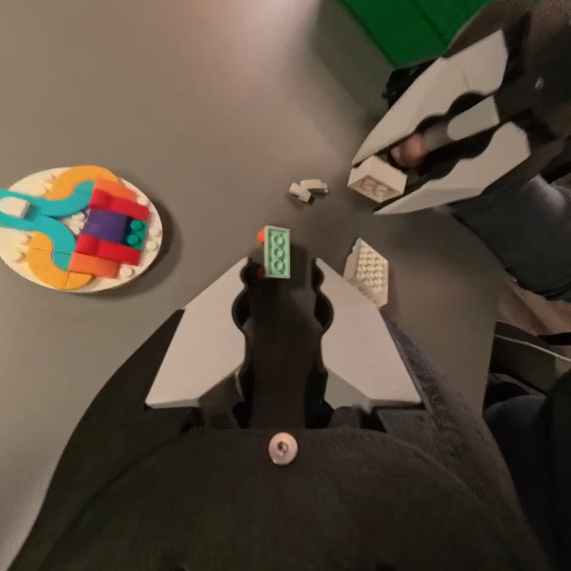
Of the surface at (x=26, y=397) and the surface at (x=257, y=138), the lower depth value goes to the surface at (x=26, y=397).
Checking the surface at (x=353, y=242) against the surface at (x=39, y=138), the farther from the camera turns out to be the surface at (x=353, y=242).
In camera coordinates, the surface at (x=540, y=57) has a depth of 132 mm.
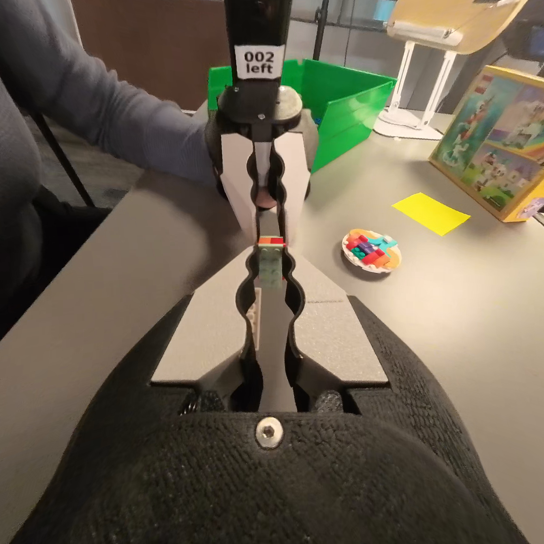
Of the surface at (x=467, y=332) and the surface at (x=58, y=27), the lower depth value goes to the surface at (x=467, y=332).
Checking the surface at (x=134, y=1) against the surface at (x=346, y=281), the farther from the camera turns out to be the surface at (x=134, y=1).
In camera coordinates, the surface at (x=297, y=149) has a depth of 186 mm.
